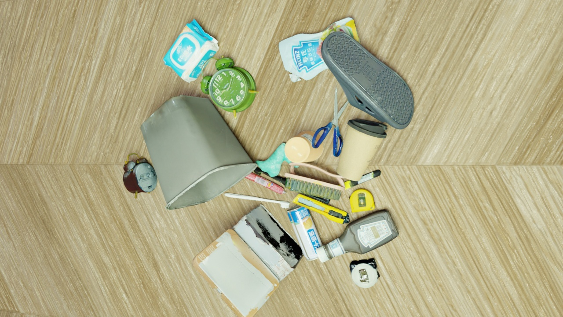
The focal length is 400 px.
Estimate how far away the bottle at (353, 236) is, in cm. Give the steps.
Opposite edges: (317, 256), (393, 221)
Physical size parallel to the image plane ≈ 19.8 cm
Size in pixels = sqrt((393 - 317)^2 + (256 - 221)^2) = 84 px
Distance from the camera = focal length * physical size / size in pixels = 400 * 19.8 / 84 = 94.3 cm
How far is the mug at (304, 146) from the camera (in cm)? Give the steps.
Opposite edges: (284, 147), (323, 147)
Physical size parallel to the image plane ≈ 9.2 cm
Size in pixels = 323 - 284 = 39 px
Distance from the camera = focal length * physical size / size in pixels = 400 * 9.2 / 39 = 94.4 cm
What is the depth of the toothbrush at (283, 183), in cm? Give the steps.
Opposite edges: (255, 169), (329, 201)
Physical size parallel to the image plane ≈ 20.6 cm
Size in pixels = sqrt((329 - 255)^2 + (201 - 169)^2) = 81 px
Distance from the camera = focal length * physical size / size in pixels = 400 * 20.6 / 81 = 101.7 cm
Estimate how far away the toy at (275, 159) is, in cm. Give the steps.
Opposite edges: (257, 164), (286, 143)
Physical size parallel to the image plane ≈ 9.0 cm
Size in pixels = sqrt((286 - 257)^2 + (164 - 143)^2) = 36 px
Distance from the camera = focal length * physical size / size in pixels = 400 * 9.0 / 36 = 100.0 cm
